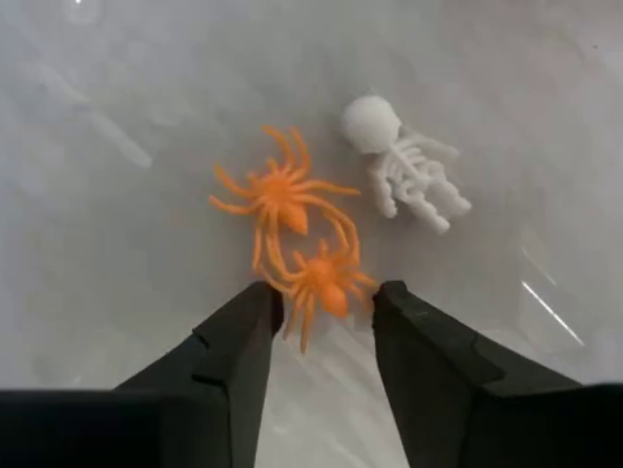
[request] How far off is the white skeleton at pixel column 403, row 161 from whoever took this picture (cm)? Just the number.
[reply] 9.4
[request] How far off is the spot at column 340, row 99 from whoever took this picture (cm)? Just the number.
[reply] 9.4
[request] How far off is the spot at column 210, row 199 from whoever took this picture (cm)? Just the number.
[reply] 9.7
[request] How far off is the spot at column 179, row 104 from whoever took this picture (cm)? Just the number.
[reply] 9.2
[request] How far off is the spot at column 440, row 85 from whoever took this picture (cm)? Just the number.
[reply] 9.5
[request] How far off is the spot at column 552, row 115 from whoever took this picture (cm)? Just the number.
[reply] 9.8
